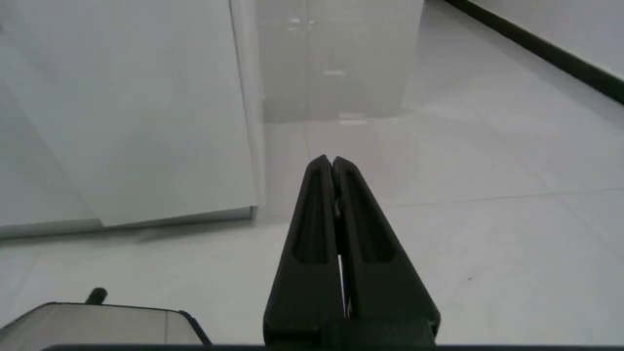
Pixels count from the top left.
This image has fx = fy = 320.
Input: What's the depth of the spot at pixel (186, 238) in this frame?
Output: 85.0 cm
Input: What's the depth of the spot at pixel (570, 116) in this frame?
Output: 141.4 cm
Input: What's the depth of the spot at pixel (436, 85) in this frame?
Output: 160.3 cm
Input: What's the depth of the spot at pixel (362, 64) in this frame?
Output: 123.7 cm
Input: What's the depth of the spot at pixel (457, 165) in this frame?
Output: 114.8 cm
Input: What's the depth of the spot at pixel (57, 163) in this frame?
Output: 68.5 cm
